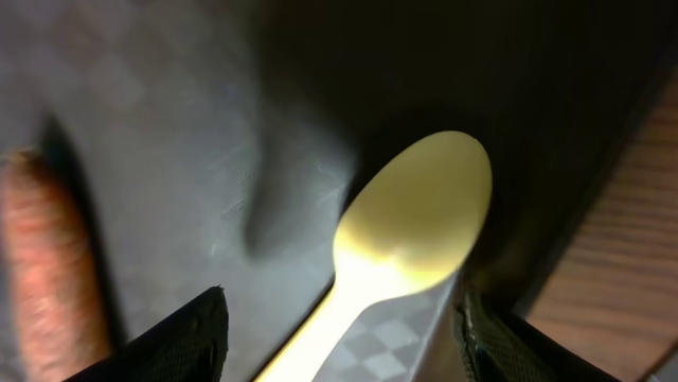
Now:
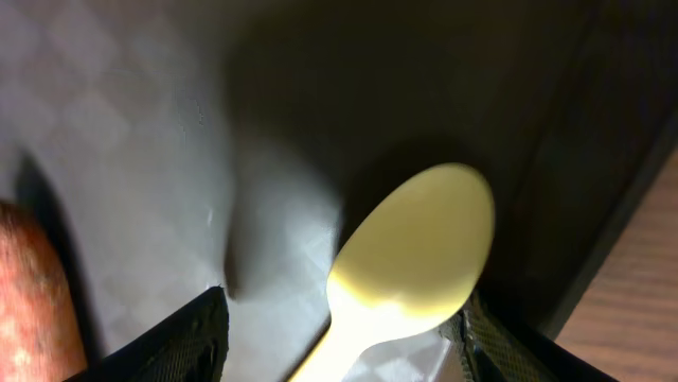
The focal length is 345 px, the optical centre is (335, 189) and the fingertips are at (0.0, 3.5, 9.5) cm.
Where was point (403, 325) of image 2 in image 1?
[401, 284]
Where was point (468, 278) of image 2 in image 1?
[465, 240]
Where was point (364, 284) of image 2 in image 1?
[368, 242]
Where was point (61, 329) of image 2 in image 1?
[81, 281]
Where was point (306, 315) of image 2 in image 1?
[309, 277]
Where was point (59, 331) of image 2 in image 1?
[79, 283]
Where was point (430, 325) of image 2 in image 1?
[427, 284]
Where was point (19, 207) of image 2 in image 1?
[46, 162]
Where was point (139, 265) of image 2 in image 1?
[155, 223]
